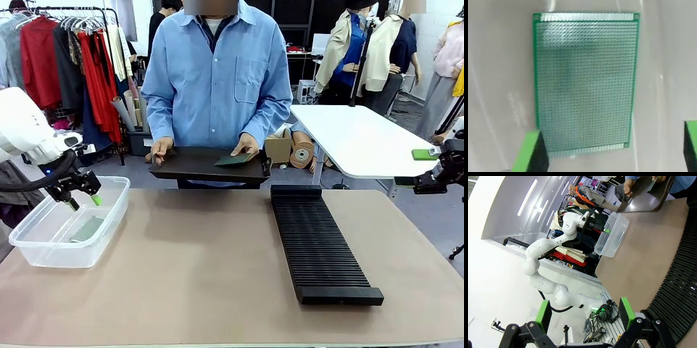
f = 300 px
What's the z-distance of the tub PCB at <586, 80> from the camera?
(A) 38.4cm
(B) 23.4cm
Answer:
(B)
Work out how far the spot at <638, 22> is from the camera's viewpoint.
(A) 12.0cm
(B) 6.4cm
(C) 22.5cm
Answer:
(C)
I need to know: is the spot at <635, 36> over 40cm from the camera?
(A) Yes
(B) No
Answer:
(B)
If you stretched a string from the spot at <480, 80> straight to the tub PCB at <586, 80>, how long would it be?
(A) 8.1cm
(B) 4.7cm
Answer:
(A)
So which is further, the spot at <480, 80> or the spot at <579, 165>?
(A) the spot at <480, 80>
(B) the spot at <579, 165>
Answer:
(B)
